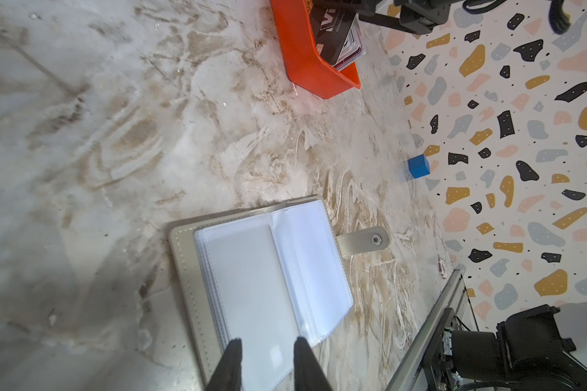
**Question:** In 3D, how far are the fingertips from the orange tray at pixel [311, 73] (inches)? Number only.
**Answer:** 9.8

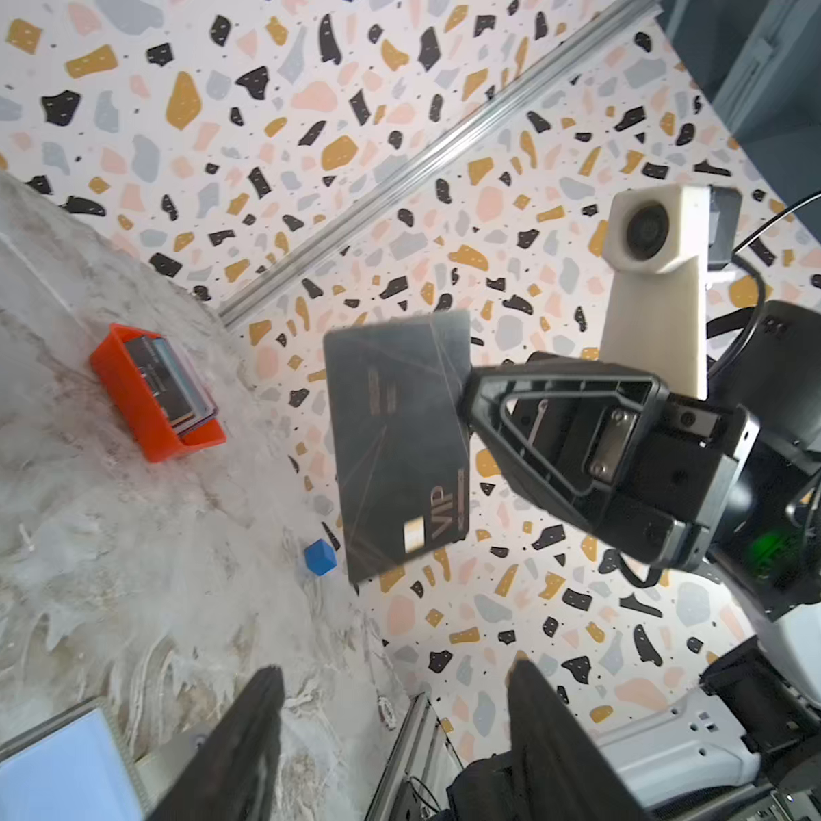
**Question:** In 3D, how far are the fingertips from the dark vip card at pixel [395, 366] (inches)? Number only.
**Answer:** 3.5

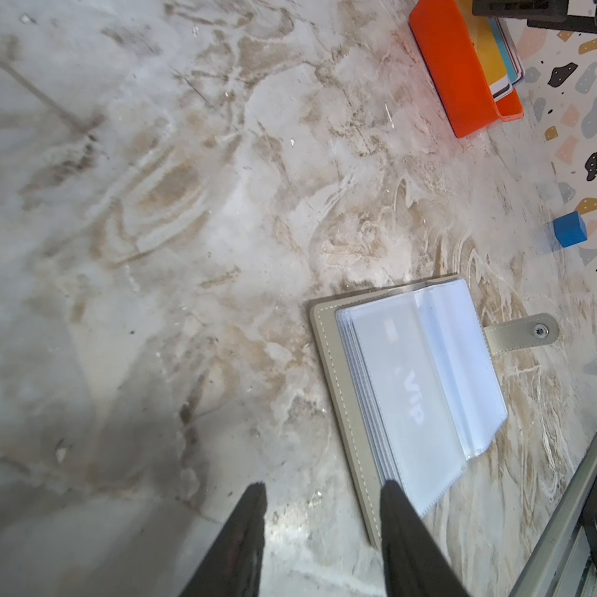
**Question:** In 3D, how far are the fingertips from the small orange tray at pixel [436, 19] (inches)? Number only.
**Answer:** 14.5

